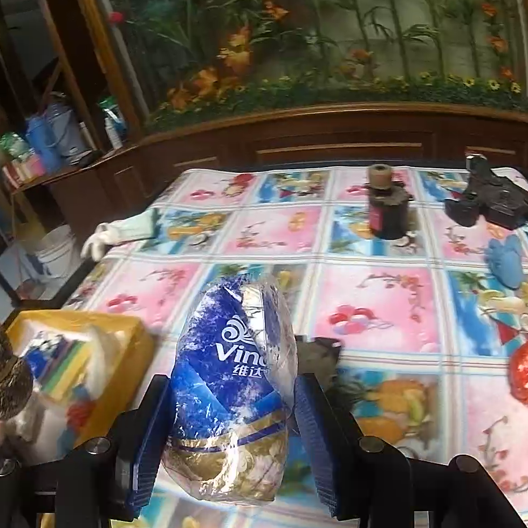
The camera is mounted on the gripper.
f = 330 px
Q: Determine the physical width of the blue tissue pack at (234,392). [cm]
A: 4.2 cm
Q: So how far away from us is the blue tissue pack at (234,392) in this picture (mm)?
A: 105 mm
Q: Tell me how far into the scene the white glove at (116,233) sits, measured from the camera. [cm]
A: 53.3 cm
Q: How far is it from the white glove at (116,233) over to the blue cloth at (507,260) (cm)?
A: 56.6 cm
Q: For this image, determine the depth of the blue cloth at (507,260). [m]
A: 0.267 m
